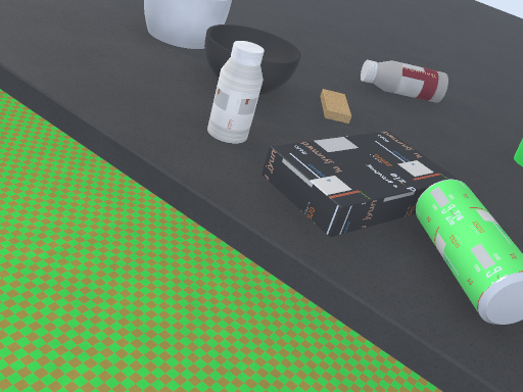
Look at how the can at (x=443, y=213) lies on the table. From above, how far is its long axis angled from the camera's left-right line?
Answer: 80°
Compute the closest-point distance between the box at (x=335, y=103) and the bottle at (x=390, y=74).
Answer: 78 mm
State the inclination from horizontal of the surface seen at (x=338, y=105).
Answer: 0°
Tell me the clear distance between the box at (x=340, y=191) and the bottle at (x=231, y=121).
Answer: 57 mm
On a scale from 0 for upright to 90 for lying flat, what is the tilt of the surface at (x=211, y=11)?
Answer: 3°
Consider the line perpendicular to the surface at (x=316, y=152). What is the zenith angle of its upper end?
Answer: 0°
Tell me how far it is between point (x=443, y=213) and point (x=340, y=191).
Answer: 89 mm
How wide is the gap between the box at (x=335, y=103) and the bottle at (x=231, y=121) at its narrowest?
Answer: 128 mm
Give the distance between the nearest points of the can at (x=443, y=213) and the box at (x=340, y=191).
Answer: 6 mm
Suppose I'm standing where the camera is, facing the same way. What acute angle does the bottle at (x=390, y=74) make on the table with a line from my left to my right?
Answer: 3°
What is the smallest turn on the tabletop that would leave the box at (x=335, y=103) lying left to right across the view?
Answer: 90°
